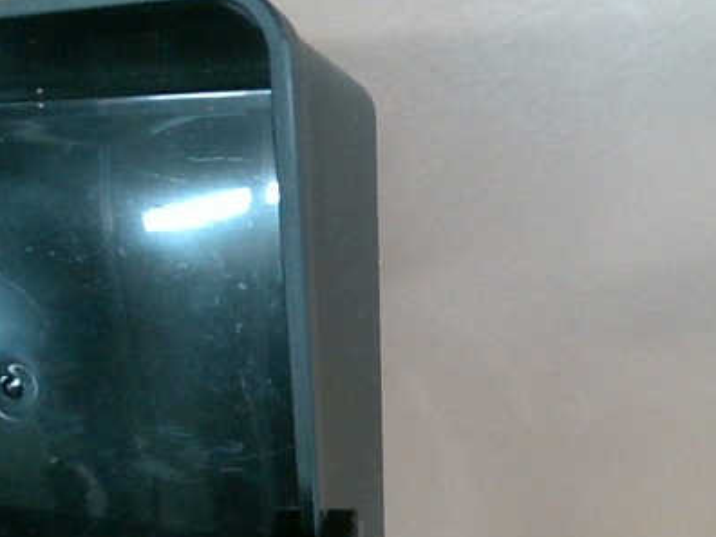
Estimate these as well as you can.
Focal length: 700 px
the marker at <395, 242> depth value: not in frame
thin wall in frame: yep
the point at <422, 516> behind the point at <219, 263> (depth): 77 mm
